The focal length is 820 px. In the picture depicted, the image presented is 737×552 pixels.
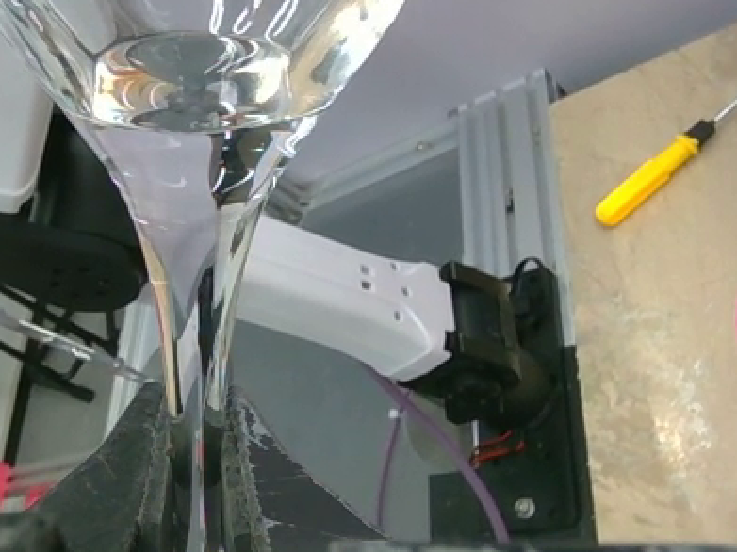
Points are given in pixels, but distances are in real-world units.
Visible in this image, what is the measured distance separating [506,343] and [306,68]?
0.48 m

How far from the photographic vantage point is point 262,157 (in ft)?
0.31

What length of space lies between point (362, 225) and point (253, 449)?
2.434 feet

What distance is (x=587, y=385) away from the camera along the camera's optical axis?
621 millimetres

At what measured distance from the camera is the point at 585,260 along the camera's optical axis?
0.66 m

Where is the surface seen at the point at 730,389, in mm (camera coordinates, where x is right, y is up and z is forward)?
(221, -70, 563)

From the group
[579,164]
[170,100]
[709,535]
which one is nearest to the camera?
[170,100]

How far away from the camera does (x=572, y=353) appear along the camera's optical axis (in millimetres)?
640

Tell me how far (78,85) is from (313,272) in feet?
1.28

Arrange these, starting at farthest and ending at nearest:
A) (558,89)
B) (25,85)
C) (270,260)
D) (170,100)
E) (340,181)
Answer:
(340,181) → (558,89) → (270,260) → (25,85) → (170,100)

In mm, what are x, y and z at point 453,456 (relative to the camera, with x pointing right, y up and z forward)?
(61, -139, 657)

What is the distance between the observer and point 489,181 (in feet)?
2.48

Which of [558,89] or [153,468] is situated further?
[558,89]

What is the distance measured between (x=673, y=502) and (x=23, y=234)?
427 millimetres

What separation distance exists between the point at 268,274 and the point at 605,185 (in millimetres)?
330

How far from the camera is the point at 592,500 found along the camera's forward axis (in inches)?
23.12

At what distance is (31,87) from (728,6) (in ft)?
1.88

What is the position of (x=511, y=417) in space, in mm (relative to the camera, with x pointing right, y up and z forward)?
(97, -100, 613)

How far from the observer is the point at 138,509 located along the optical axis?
8.2cm

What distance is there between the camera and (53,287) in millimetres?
414

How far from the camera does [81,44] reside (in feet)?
0.27

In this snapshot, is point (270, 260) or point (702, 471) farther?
point (702, 471)
